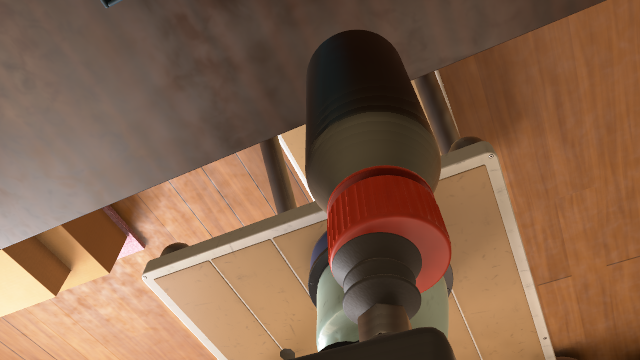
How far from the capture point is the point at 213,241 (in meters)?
0.60

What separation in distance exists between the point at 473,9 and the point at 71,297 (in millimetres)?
2120

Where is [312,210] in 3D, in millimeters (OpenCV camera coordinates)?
(-9, 36, 564)

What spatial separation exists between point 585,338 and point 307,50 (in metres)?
2.32

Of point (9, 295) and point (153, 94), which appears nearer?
point (153, 94)

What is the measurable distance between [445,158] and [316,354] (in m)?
0.49

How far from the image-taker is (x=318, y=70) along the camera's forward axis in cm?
20.3

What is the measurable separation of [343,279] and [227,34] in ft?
1.42

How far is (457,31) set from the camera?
19.89 inches

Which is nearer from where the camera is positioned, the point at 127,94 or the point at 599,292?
the point at 127,94

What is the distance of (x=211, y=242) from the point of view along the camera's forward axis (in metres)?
0.60

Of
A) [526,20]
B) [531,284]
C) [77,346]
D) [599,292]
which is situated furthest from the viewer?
[77,346]

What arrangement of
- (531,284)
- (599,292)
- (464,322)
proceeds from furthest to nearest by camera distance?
(599,292) → (464,322) → (531,284)

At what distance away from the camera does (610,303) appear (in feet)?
6.89

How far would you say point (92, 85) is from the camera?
539 millimetres

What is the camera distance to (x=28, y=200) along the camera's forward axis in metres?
0.63

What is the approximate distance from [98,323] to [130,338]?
0.16 m

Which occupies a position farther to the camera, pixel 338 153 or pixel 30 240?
pixel 30 240

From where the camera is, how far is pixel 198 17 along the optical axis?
496 mm

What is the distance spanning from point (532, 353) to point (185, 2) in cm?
66.9

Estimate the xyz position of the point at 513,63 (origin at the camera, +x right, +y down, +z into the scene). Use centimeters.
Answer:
(59.8, -36.0, 146.4)

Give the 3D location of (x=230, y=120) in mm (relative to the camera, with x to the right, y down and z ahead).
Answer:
(-107, -71, 565)

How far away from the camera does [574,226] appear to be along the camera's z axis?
184.3cm
